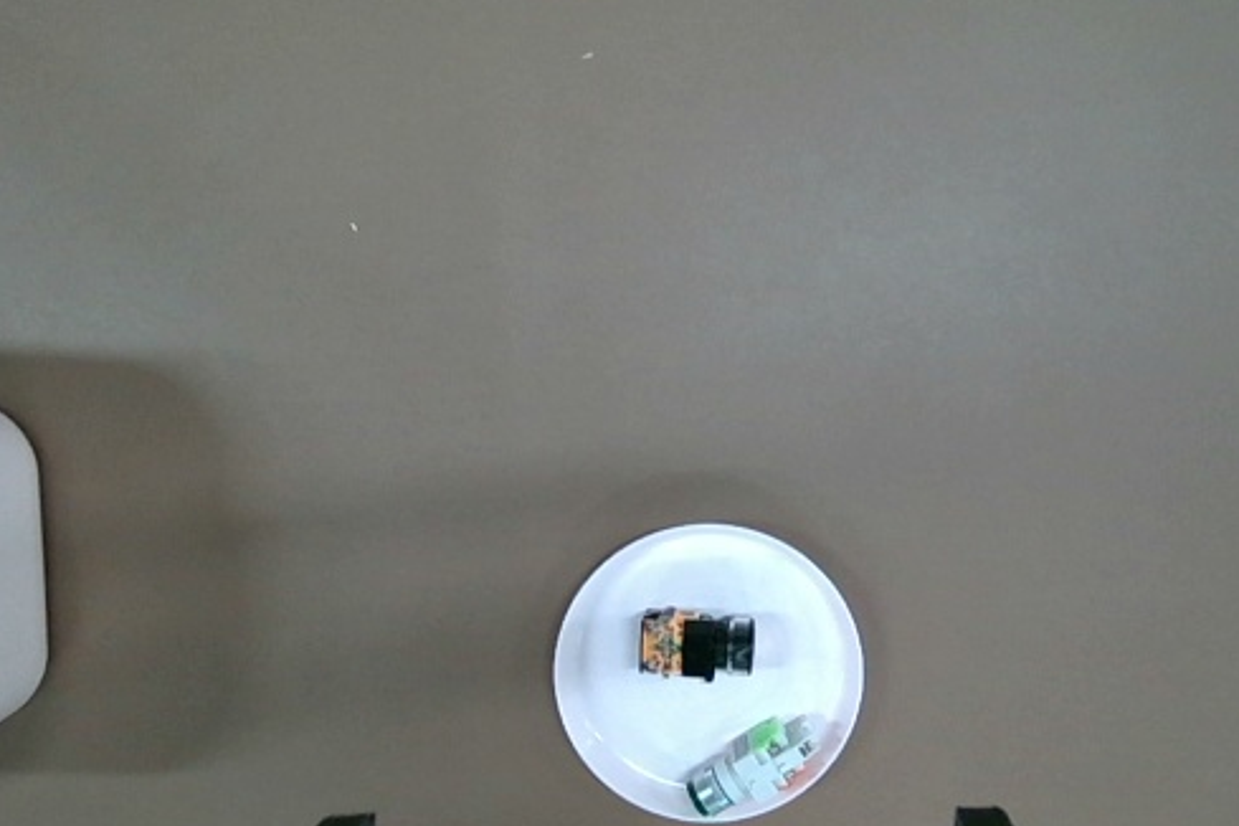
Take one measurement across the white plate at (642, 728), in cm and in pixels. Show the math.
Physical span ≈ 18.5 cm
Opposite edges: (556, 673), (862, 673)
Apparent span = 862 - 556 = 306 px
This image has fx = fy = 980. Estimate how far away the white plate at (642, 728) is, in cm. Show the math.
Distance = focal length * physical span / apparent span = 980 * 18.5 / 306 = 59.2 cm
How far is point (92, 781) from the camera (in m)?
0.609
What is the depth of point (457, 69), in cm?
56.0
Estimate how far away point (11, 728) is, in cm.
60.4
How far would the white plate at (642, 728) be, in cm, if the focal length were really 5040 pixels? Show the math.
Distance = focal length * physical span / apparent span = 5040 * 18.5 / 306 = 304.7 cm
